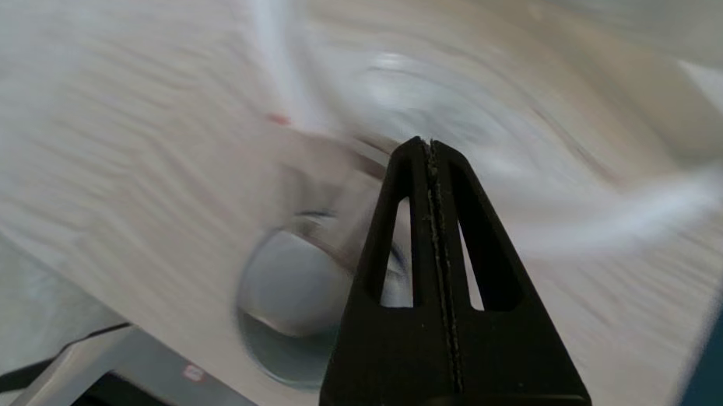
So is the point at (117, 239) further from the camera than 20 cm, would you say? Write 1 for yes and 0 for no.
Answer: 1
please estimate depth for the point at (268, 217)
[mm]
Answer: around 408 mm
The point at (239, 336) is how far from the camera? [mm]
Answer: around 394 mm
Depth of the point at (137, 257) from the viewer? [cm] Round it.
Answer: around 40 cm
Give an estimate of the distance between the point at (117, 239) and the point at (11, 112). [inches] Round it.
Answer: around 6 in
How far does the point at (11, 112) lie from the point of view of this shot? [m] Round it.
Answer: around 0.42 m
